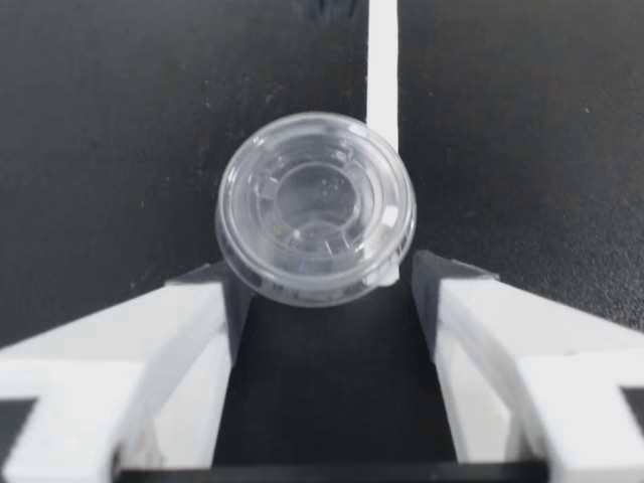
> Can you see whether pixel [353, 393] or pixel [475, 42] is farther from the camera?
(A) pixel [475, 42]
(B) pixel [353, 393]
A
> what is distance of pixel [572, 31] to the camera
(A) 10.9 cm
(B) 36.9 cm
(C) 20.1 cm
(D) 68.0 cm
C
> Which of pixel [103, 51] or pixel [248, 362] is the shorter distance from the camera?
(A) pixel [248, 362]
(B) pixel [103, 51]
A
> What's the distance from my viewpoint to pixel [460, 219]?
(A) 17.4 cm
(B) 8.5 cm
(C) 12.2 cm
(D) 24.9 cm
A
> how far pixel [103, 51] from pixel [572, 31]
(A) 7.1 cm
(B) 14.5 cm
B
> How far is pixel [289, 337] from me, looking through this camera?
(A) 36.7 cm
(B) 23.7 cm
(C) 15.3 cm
C
